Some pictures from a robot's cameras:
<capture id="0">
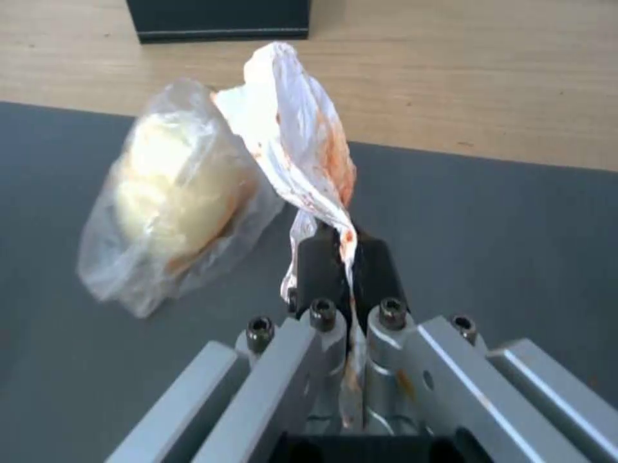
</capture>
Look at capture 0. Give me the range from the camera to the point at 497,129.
Approx. 26.3 centimetres.

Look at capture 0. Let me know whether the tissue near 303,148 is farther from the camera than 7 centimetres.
Yes.

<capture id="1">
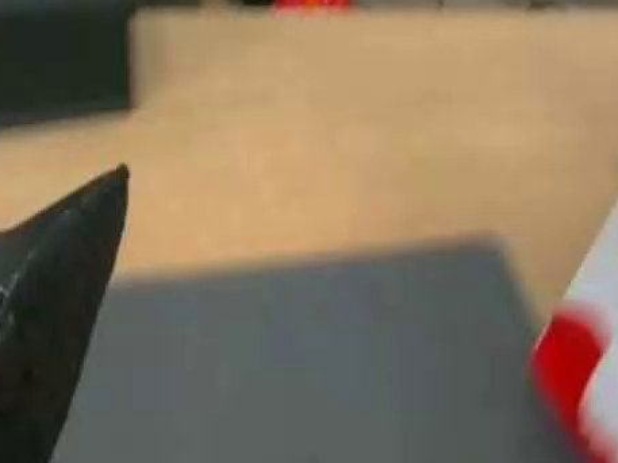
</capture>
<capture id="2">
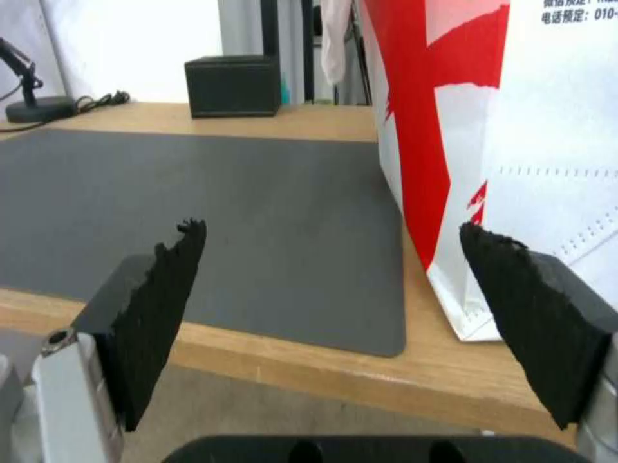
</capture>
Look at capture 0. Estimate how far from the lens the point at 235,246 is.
Approx. 20.4 centimetres.

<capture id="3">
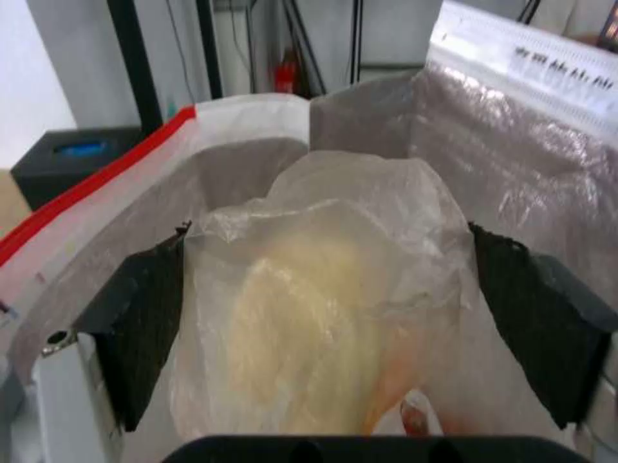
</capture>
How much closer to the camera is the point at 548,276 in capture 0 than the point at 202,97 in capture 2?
54.5 centimetres.

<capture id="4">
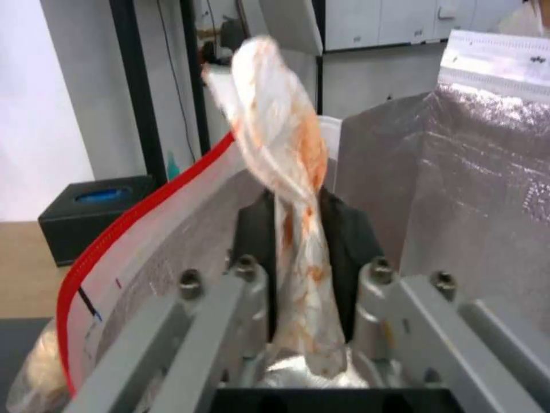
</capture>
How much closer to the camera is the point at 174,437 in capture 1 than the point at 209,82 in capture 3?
96.8 centimetres.

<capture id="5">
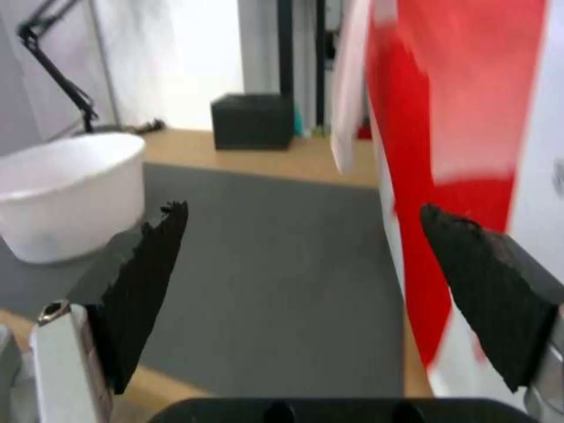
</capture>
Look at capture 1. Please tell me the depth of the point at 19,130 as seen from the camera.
Approx. 51.1 centimetres.

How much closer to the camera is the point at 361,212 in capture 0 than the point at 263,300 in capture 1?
22.8 centimetres.

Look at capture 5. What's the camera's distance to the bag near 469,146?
Approx. 16.7 centimetres.

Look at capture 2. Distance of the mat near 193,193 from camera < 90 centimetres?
Yes.

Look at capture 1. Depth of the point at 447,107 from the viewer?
Approx. 60.2 centimetres.

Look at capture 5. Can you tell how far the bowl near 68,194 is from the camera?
Approx. 37.7 centimetres.

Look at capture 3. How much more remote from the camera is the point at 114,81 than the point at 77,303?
Approx. 61.3 centimetres.

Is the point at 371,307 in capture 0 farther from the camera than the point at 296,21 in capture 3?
No.

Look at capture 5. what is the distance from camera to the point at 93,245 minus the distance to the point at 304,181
Approx. -17.2 centimetres.

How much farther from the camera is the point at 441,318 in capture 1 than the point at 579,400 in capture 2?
37.9 centimetres.

